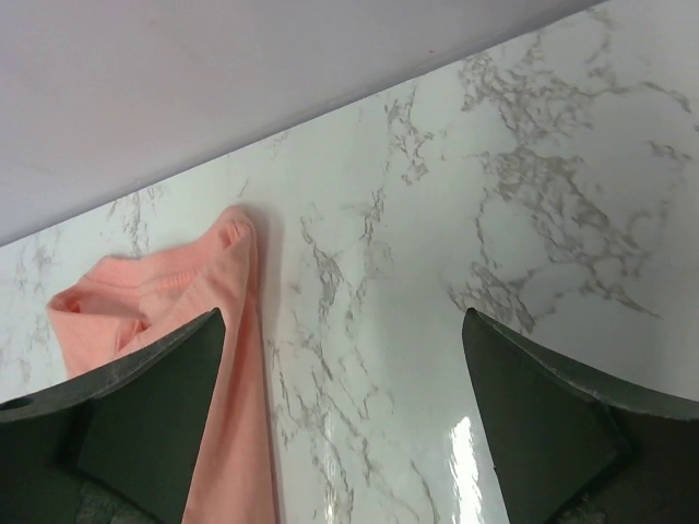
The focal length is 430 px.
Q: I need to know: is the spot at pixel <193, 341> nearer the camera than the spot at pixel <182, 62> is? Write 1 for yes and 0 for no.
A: 1
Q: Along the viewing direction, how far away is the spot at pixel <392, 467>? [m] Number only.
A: 0.173
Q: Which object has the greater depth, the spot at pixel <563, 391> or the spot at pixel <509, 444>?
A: spot at pixel <509, 444>
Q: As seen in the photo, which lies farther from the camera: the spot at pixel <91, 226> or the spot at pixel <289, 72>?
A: spot at pixel <91, 226>
